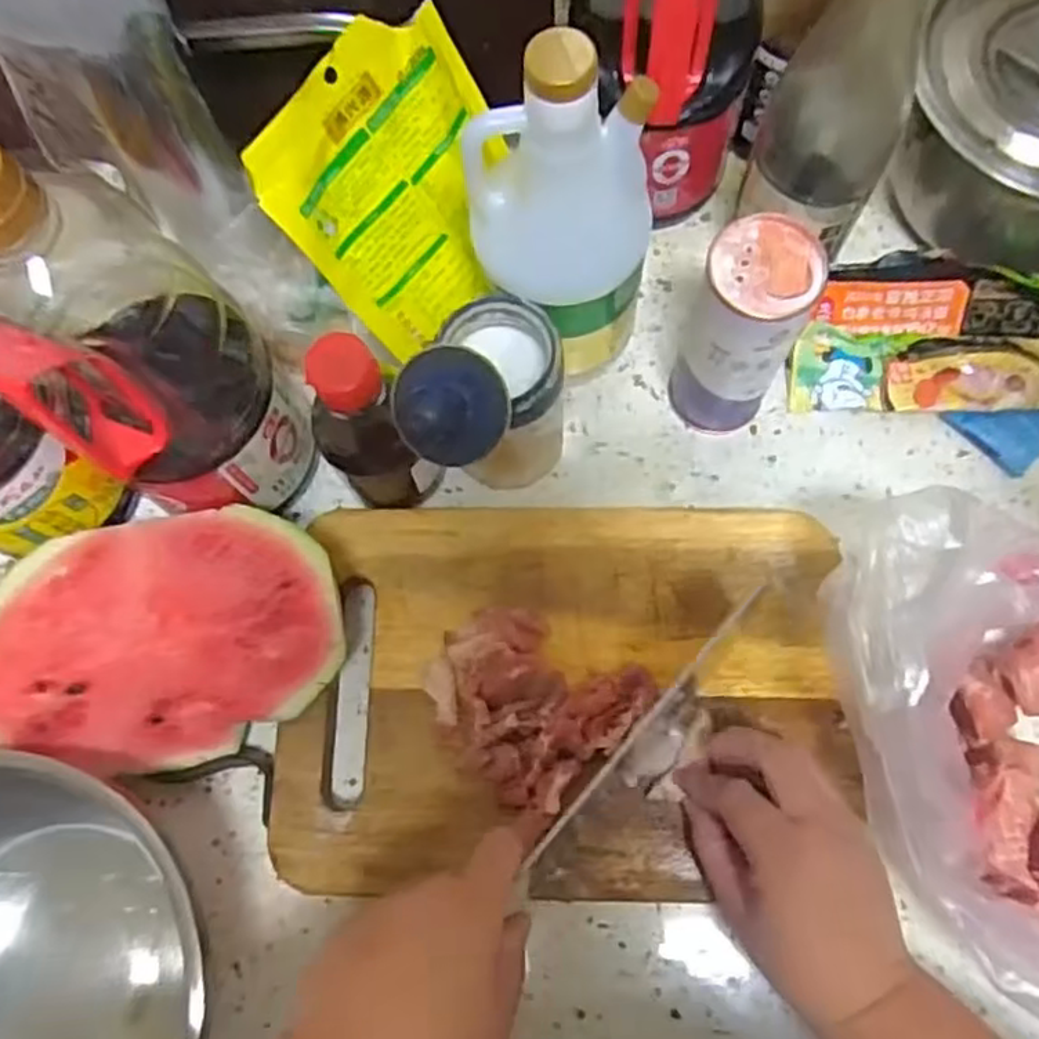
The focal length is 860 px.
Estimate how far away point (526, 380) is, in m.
0.431
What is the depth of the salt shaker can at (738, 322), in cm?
45.4
